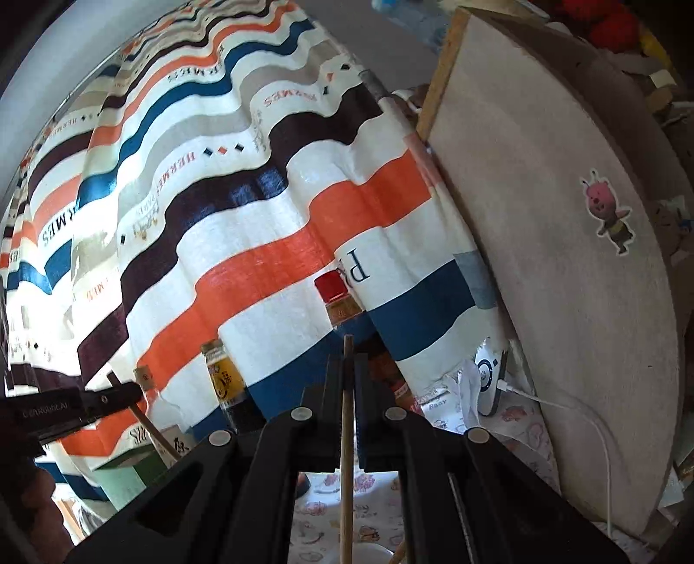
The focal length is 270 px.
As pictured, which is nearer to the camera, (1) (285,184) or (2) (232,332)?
(2) (232,332)

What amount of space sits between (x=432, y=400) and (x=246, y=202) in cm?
40.0

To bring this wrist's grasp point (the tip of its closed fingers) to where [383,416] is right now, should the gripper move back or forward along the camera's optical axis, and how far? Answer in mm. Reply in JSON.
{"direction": "back", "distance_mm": 52}

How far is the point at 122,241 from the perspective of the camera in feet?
1.060

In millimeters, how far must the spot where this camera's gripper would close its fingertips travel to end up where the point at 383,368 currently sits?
190

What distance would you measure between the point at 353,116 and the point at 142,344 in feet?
1.500

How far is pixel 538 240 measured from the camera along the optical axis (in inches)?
6.66

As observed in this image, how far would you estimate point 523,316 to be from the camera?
22.9cm

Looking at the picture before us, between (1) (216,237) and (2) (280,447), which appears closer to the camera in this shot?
(2) (280,447)

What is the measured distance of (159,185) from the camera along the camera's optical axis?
30.6 cm

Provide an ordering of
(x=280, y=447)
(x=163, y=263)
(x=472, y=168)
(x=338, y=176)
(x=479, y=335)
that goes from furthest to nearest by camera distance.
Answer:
(x=163, y=263), (x=479, y=335), (x=338, y=176), (x=472, y=168), (x=280, y=447)

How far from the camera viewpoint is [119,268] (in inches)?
12.81

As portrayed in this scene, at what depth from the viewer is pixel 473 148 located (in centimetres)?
18.8

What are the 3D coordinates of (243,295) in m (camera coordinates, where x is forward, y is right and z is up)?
(0.292, -0.120, -0.003)

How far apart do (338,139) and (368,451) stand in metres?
0.339

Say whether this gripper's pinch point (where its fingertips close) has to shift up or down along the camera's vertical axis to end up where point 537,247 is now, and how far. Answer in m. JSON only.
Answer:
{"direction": "up", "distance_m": 0.073}

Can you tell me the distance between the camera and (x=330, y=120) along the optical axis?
0.310 meters

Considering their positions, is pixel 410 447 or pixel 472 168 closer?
pixel 410 447

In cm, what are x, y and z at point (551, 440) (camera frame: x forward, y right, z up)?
(21.9, 25.4, -18.4)

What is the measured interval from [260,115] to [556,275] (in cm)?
40.1

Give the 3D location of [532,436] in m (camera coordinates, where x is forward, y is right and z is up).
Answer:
(0.219, 0.215, -0.167)

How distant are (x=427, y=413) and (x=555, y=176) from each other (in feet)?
1.138

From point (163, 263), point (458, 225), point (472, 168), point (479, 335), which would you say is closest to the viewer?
point (472, 168)

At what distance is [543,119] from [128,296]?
1.752 feet

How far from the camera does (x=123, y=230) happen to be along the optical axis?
1.062 ft

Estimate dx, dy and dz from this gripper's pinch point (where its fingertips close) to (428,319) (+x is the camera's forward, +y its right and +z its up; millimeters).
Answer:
(151, 87, 7)

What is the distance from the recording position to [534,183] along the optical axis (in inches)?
5.70
